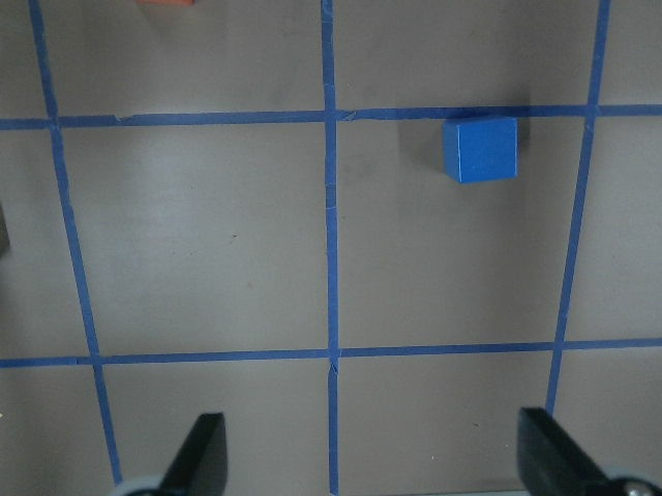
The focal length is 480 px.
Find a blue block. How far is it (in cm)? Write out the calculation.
Pixel: (481, 144)
Edges: (444, 149), (516, 149)
Apparent size = 516 - 444 = 72 px
True size ~ 6.0 cm
Depth = focal length * true size / apparent size = 480 * 6.0 / 72 = 40.0 cm
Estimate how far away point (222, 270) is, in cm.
47.0
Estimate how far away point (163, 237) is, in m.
0.458
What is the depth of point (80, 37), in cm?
40.4
